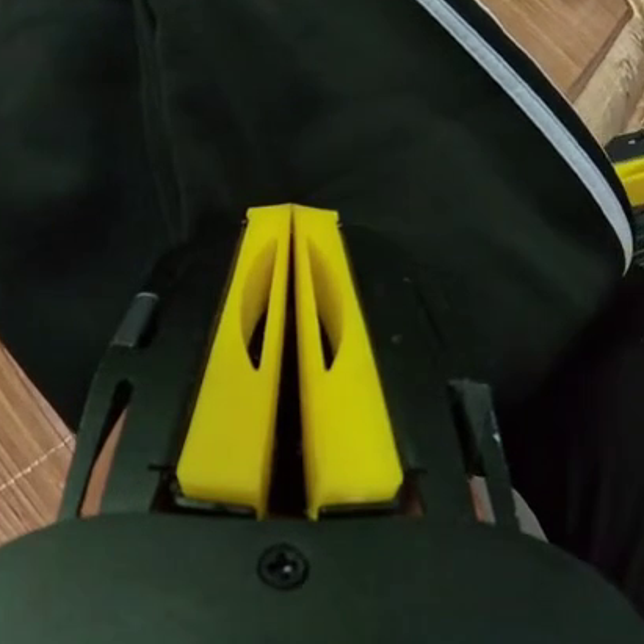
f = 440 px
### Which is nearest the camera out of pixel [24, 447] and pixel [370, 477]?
pixel [370, 477]

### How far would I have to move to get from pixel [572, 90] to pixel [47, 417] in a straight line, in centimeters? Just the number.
50.5

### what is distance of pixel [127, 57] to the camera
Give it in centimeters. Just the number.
16.7

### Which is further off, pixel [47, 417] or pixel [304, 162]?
pixel [304, 162]

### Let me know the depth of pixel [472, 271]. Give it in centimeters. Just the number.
21.0

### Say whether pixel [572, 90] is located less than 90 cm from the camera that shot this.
Yep.

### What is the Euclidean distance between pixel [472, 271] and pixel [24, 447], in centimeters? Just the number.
21.3

